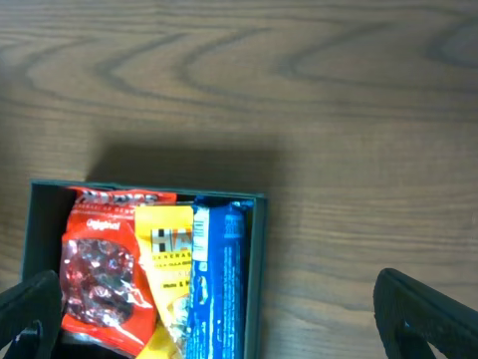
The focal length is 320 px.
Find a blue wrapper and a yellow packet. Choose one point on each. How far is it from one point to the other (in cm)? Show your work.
Blue wrapper: pixel (217, 288), depth ≈ 23.8 cm
Yellow packet: pixel (163, 222), depth ≈ 28.2 cm
Offset in the image plane ≈ 6.3 cm
Depth offset = 28.2 − 23.8 = 4.4 cm
Total distance = √(offset in the image plane² + depth offset²) = √(6.3² + 4.4²) = 7.7 cm
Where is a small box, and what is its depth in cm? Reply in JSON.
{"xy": [51, 193], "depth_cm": 29.4}
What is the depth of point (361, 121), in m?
0.298
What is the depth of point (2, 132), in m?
0.381
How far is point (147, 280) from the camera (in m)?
0.279
